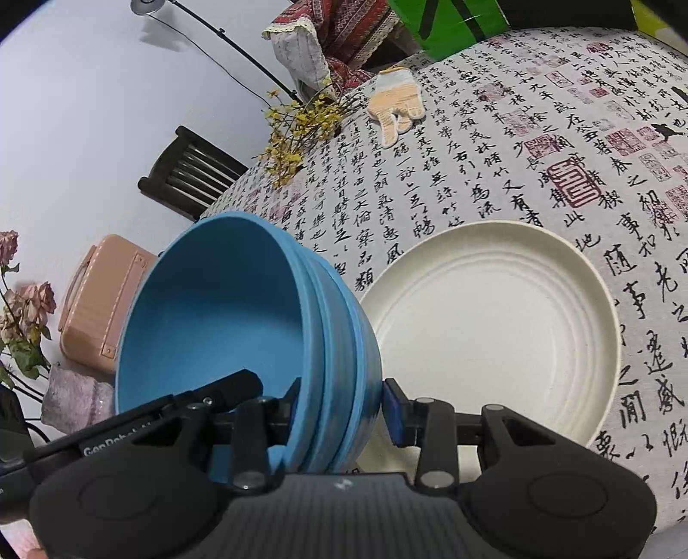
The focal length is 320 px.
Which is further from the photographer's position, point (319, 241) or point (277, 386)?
point (319, 241)

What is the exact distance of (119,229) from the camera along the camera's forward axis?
809mm

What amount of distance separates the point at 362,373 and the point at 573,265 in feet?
0.520

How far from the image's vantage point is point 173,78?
113.4 cm

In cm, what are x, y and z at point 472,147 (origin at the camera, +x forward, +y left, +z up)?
(31.2, -14.7, 18.7)

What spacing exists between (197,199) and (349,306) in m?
1.152

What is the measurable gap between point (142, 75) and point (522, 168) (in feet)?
5.452

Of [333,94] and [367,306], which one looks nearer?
[367,306]

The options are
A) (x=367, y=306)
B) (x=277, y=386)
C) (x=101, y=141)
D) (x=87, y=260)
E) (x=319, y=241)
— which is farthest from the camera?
(x=101, y=141)

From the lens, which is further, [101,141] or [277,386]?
[101,141]

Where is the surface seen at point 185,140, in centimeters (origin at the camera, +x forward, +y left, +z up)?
(108.0, 66.8, 70.8)

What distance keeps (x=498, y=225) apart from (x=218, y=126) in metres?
1.615

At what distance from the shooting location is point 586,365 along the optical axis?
150 mm

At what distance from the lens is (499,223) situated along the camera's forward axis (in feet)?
0.685

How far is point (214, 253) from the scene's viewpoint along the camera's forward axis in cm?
16.1

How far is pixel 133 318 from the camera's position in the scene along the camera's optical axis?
158mm

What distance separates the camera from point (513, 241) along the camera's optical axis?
207 millimetres

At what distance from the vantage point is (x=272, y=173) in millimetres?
642

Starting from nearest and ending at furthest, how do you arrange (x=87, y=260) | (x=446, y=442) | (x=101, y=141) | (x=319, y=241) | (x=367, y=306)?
(x=446, y=442)
(x=367, y=306)
(x=319, y=241)
(x=87, y=260)
(x=101, y=141)

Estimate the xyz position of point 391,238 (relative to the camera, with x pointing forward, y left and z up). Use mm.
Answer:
(336, -49, 78)

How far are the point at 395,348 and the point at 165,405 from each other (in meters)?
0.180

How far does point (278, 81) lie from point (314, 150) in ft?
4.512

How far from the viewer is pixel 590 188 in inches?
8.07
